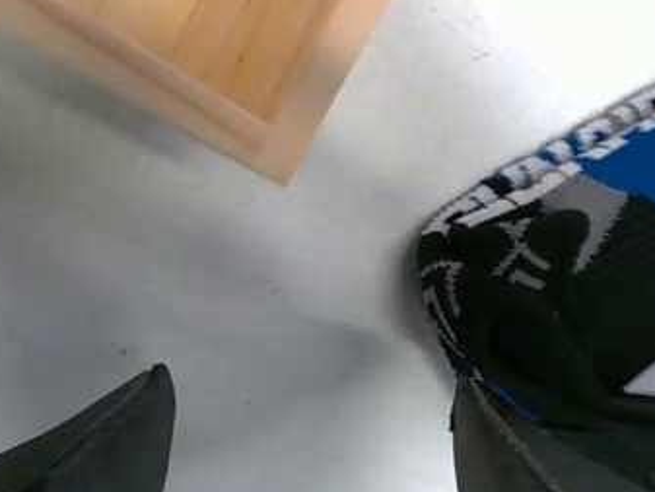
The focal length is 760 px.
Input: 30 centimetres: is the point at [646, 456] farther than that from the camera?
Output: no
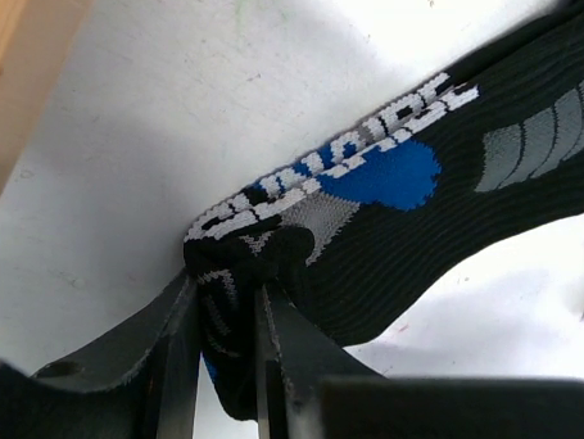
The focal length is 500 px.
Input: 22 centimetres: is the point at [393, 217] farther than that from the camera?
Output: no
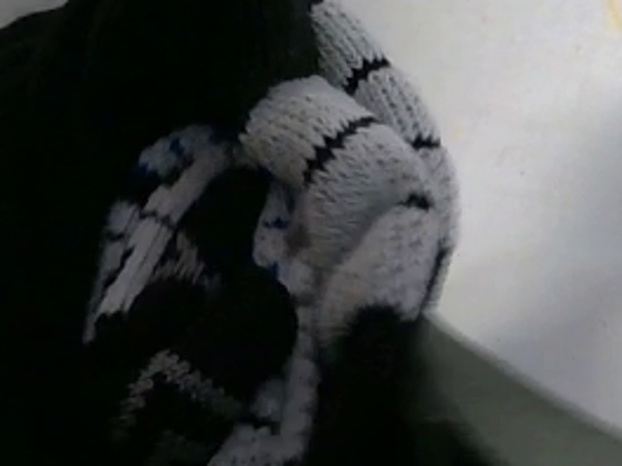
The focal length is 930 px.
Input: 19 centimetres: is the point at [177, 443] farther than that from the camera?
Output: no
